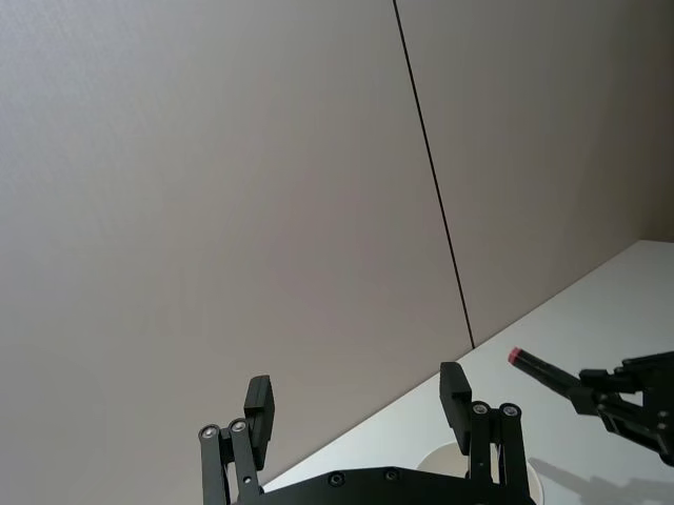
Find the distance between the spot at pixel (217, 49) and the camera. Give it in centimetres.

39 centimetres

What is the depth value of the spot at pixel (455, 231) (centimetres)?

55 centimetres

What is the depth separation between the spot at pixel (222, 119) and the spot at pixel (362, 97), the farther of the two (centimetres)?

6 centimetres

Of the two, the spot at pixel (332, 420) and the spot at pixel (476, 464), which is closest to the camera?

the spot at pixel (476, 464)

